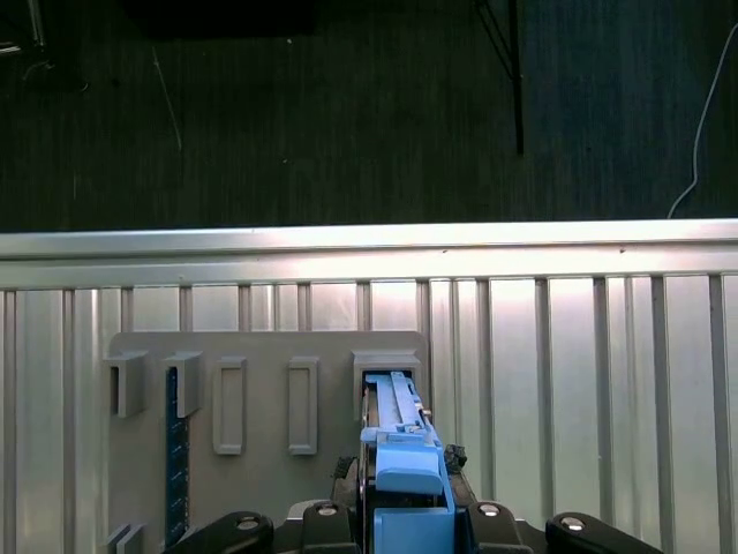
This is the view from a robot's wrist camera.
<question>For this image, determine the depth of the surface at 239,323. Give it in centimetres. Digits only.</question>
<answer>30.2</answer>
<question>Can you tell if the surface at 427,503 is more than 5.3 cm away from the camera? (yes/no)</question>
<answer>Yes</answer>
<question>Need the farther of the fixture at 266,347 and the disk at 398,416 from the camera.</question>
<answer>fixture</answer>
<question>Between the fixture at 266,347 and the disk at 398,416, what's the distance (centimetres)? Digits only.</question>
<answer>13.8</answer>
<question>Assess if the surface at 404,494 is at a larger distance from the camera than the surface at 477,349. (yes/no)</question>
<answer>No</answer>
<question>At what distance from the camera does the surface at 615,431 appear (centimetres)? Digits only.</question>
<answer>30.2</answer>
<question>In this picture, how far from the camera is the surface at 108,403 (centimetres)? Digits only.</question>
<answer>27.1</answer>
